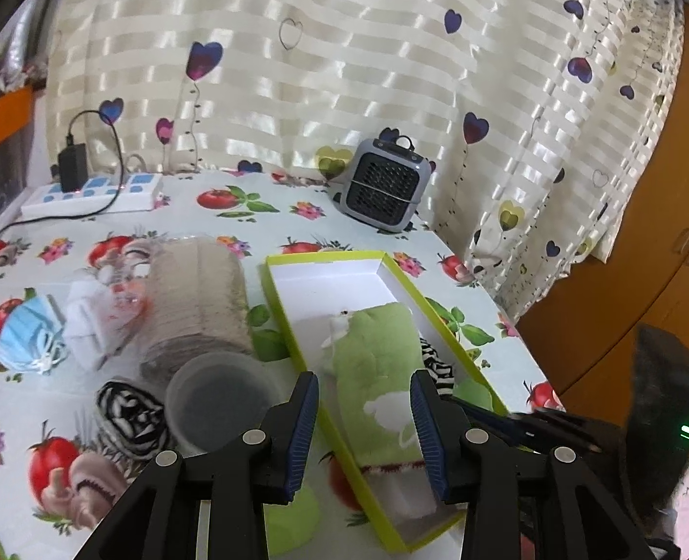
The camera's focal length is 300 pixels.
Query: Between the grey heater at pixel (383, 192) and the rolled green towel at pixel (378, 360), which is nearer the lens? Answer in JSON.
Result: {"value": "rolled green towel"}
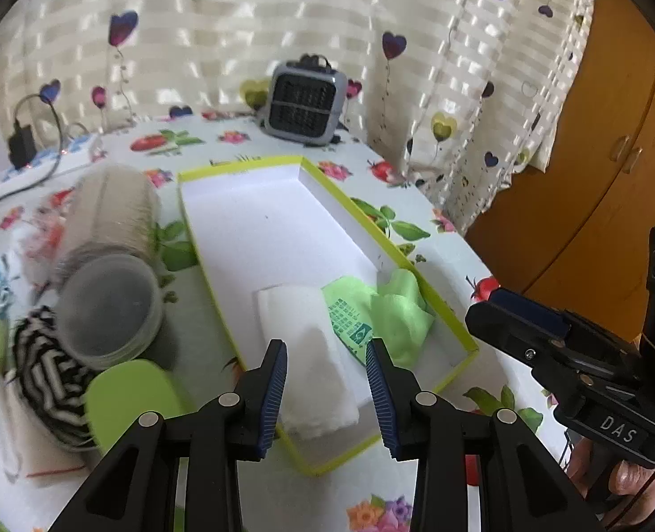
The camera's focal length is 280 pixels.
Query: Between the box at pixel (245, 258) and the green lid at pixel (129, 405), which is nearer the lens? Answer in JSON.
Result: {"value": "green lid"}
